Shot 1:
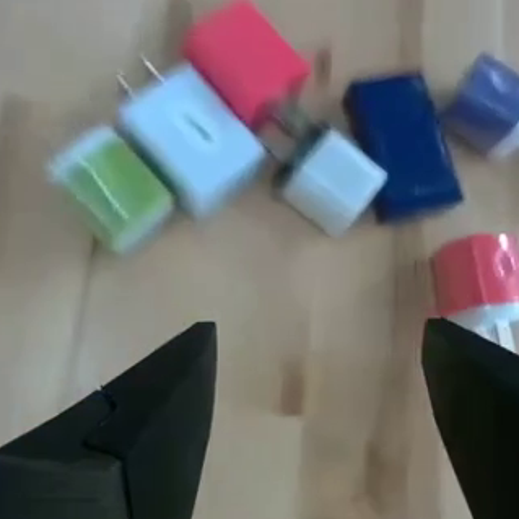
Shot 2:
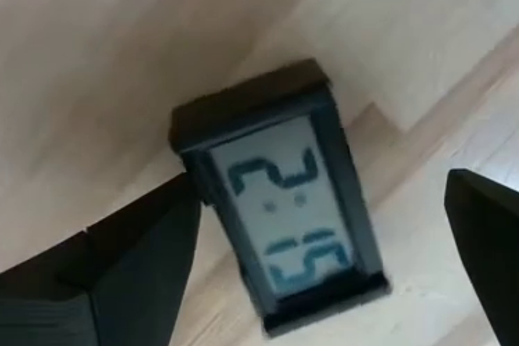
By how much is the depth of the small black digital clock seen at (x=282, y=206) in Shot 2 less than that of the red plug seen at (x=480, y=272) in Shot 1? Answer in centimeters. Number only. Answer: 9.8
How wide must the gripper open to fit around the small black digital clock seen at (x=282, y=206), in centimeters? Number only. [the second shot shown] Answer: 3.2
